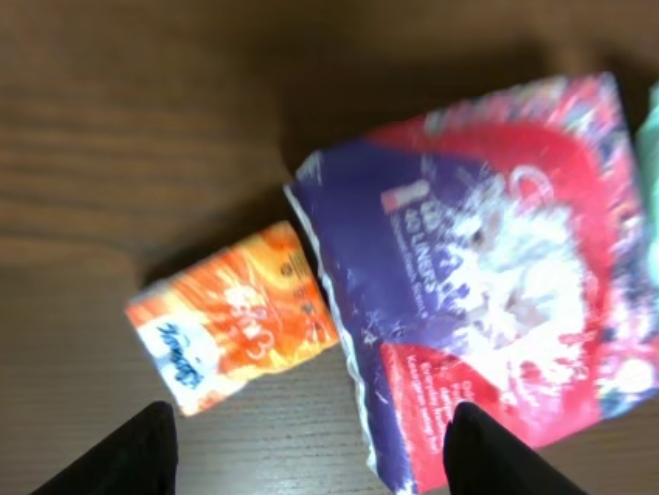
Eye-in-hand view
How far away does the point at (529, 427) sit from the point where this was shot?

186 millimeters

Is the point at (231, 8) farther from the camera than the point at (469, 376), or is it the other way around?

the point at (231, 8)

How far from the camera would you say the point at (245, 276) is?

197 millimeters

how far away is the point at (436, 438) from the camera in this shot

181 millimeters

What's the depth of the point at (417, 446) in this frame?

181 millimeters

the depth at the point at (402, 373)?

179 millimeters

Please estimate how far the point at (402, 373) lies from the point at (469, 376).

24 millimeters

